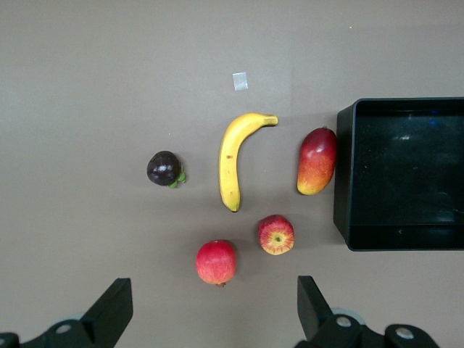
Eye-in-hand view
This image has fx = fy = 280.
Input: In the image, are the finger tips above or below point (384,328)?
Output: above
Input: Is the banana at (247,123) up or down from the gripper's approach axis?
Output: up
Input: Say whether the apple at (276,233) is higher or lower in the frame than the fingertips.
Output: higher
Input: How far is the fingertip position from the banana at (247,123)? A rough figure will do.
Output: 0.36 meters
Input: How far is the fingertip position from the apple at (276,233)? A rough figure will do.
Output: 0.34 meters
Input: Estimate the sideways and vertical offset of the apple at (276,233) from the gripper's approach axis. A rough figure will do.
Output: 0.08 meters right, 0.06 meters down
